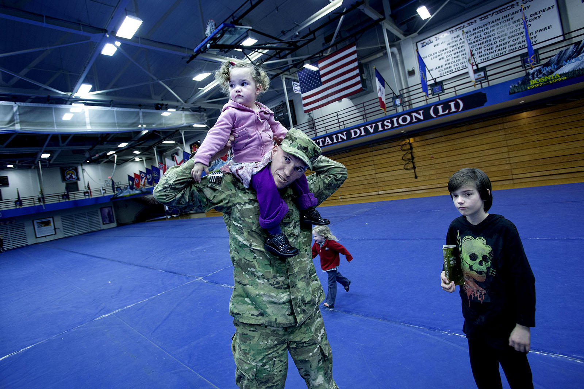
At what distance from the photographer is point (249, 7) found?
456 inches

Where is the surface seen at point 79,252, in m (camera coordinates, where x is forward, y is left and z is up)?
(14.45, 10.79, -2.93)

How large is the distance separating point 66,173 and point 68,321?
30.4 meters

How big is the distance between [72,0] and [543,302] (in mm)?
14024

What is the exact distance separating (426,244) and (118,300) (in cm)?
638

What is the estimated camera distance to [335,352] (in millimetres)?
2945

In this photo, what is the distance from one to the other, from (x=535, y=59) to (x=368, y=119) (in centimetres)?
732

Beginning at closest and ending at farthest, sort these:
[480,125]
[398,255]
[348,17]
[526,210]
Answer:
[398,255]
[526,210]
[480,125]
[348,17]

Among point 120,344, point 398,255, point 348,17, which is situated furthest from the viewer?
point 348,17

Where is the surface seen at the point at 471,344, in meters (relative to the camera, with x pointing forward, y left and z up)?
(1.75, -1.10, -0.92)

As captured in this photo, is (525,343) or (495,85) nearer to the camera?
(525,343)

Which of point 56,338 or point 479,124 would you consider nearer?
point 56,338

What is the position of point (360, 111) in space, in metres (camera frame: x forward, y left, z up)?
(16.14, -3.87, 4.73)

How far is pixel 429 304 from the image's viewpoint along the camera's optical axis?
140 inches

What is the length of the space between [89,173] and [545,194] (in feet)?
119

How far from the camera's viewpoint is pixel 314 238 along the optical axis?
3.88 metres

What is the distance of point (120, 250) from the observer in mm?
12562

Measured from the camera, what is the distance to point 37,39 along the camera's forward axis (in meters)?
11.1

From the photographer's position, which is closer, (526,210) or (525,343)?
(525,343)

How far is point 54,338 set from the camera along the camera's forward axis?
4465mm

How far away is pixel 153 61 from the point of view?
13.9 m

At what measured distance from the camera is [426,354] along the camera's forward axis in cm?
268

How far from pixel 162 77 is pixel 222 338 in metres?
15.9
